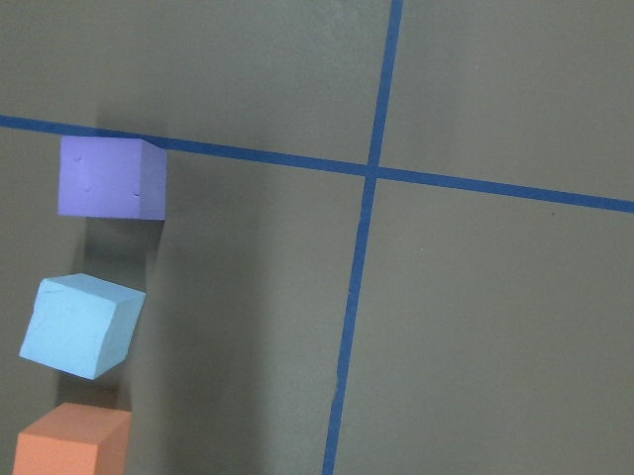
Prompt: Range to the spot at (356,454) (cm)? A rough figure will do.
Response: 41 centimeters

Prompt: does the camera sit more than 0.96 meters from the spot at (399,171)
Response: no

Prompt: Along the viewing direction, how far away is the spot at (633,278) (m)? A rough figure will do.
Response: 0.41 meters

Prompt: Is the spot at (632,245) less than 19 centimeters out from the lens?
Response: no

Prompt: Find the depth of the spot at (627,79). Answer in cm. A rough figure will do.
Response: 40 centimeters

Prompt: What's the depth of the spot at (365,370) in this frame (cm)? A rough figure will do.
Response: 41 centimeters

